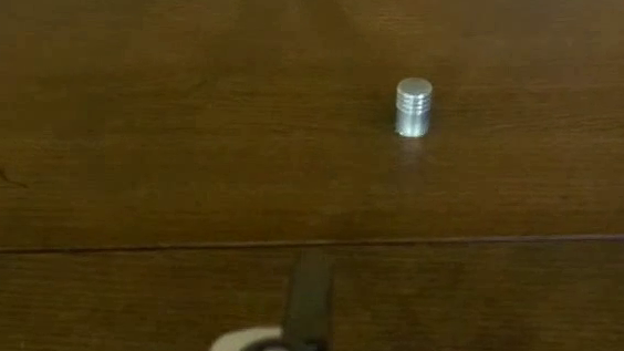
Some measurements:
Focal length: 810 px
distance from camera to the knob at (x=414, y=106)?
(A) 14.5 cm
(B) 27.5 cm
(C) 7.7 cm
Answer:
(B)
distance from camera to the surface at (x=500, y=9)?
(A) 16.1 cm
(B) 35.4 cm
Answer:
(B)
distance from camera to the surface at (x=196, y=55)?
(A) 56.7 cm
(B) 32.6 cm
Answer:
(B)
distance from camera to the surface at (x=95, y=65)?
(A) 32.2 cm
(B) 15.4 cm
(C) 67.3 cm
Answer:
(A)
distance from camera to the surface at (x=591, y=321)?
(A) 30.5 cm
(B) 21.1 cm
Answer:
(B)
distance from camera to the surface at (x=484, y=33)?
(A) 23.7 cm
(B) 11.8 cm
(C) 16.7 cm
(D) 33.7 cm
Answer:
(D)
How far away from the viewer does the surface at (x=422, y=73) sit?
(A) 31.3 cm
(B) 8.7 cm
(C) 16.5 cm
Answer:
(A)
How far do you reckon the knob at (x=414, y=106) is from the surface at (x=591, y=321)?
(A) 15.3 cm
(B) 6.2 cm
(C) 9.7 cm
(D) 3.9 cm
Answer:
(C)
